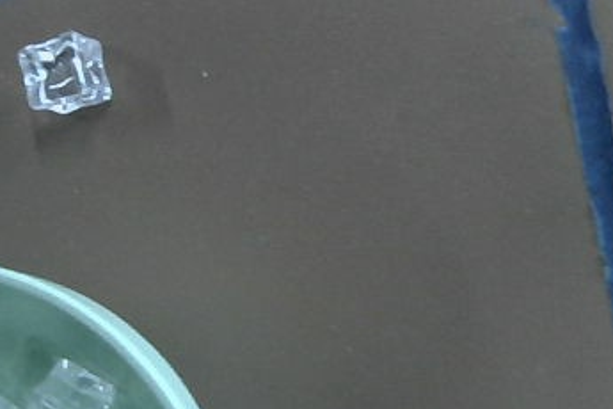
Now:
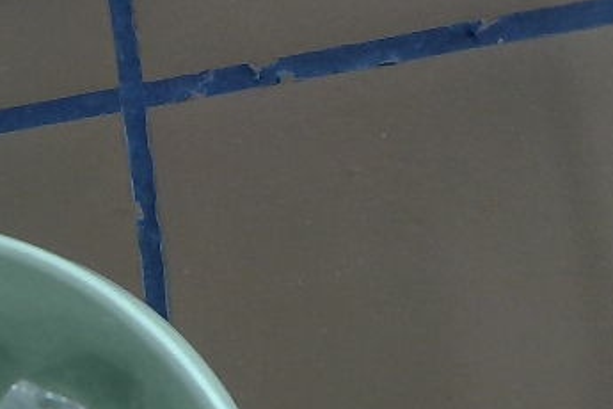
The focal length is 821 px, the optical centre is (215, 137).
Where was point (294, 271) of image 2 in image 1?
out of view
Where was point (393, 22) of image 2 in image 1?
out of view
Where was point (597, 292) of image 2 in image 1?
out of view
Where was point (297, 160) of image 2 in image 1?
out of view
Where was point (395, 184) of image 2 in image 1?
out of view
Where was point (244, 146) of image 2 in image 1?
out of view
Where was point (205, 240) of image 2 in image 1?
out of view
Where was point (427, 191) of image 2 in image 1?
out of view
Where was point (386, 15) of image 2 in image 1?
out of view
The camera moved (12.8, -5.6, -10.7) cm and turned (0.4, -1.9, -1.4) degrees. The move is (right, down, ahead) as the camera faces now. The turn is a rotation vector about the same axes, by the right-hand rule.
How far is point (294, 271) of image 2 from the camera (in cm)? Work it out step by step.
Same point in image 1: out of view, so can't triangulate
Depth by eye ≈ 30.3 cm
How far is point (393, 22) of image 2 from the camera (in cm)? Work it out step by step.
Same point in image 1: out of view, so can't triangulate
Depth by eye ≈ 30.0 cm
